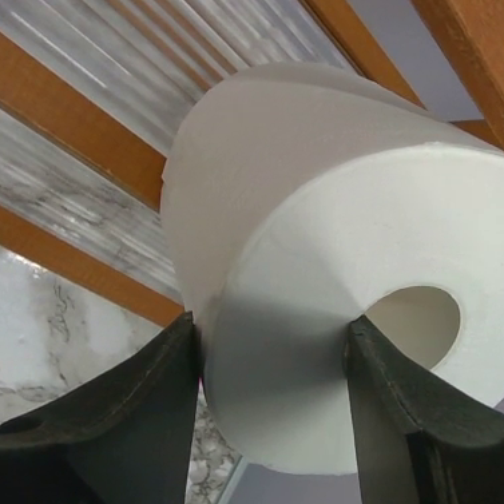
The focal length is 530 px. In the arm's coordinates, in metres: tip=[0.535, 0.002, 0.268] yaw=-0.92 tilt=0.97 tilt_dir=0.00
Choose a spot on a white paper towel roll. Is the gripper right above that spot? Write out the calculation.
White paper towel roll: pixel (399, 237)
Going straight down, the gripper lands at: (273, 323)
Gap right in the picture ≈ 0.010 m
Gap up in the picture ≈ 0.026 m
Picture right, in the arm's axes = (cos(yaw), sin(yaw)) = (cos(-0.92), sin(-0.92)) = (0.606, -0.796)
Picture up, in the arm's axes = (-sin(yaw), cos(yaw)) = (0.796, 0.606)
Move = gap right * picture right + gap up * picture up = 0.010 * (0.606, -0.796) + 0.026 * (0.796, 0.606) = (0.027, 0.008) m
Goal = tip + move = (0.535, 0.002) + (0.027, 0.008) = (0.562, 0.010) m
Distance to move = sqrt(0.027^2 + 0.008^2) = 0.028 m
Lined up (within 0.02 m)? 0.028 >= 0.02, so no
